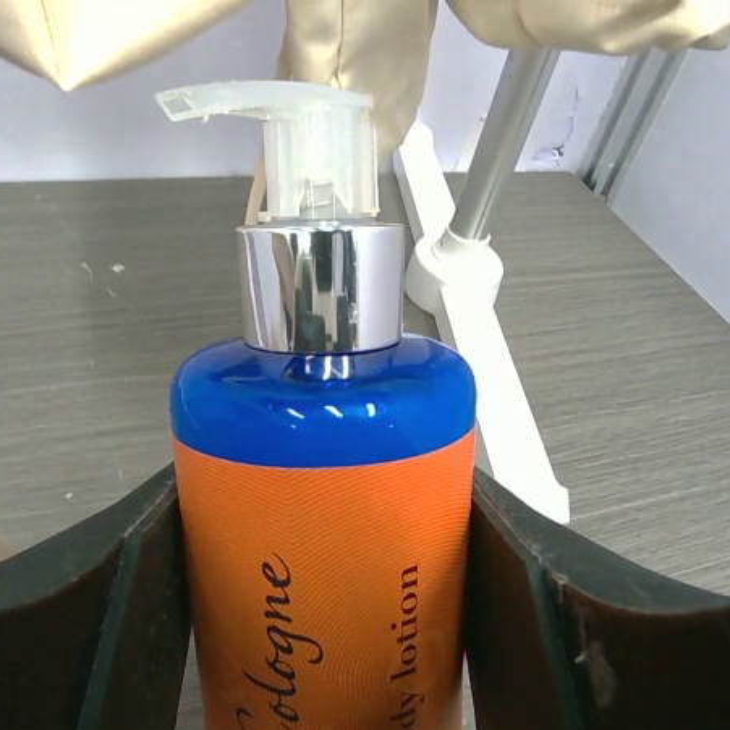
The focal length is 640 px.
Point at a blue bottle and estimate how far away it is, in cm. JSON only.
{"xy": [324, 424], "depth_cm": 9.2}
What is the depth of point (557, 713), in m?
0.071
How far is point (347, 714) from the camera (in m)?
0.104
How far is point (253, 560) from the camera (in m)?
0.099
